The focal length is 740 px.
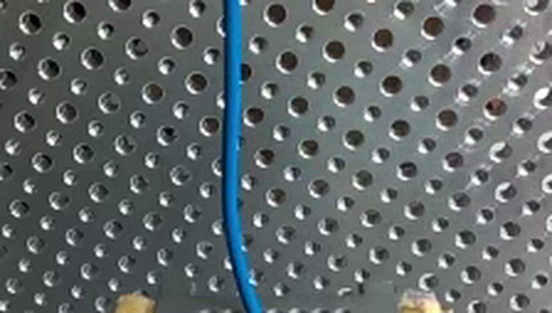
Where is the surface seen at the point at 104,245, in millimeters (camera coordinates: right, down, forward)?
(-83, 43, 355)

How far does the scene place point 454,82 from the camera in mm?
313

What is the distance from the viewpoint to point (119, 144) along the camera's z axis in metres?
0.335

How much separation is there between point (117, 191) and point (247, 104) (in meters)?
0.075

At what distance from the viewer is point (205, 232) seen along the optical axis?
1.144ft

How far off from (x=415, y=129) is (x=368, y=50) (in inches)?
1.61

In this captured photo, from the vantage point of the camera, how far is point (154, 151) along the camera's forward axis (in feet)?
1.094

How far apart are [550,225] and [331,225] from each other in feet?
0.326

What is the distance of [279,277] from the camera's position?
1.173ft

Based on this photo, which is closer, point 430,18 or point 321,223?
point 430,18

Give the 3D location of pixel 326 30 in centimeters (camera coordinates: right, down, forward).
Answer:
(2.1, -5.1, 30.8)

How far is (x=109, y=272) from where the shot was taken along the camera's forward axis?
36.1 centimetres

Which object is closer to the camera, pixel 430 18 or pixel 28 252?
pixel 430 18

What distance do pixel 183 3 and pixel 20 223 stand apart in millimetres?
134

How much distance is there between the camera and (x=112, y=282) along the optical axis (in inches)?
14.41

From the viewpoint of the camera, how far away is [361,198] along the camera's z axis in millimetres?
338
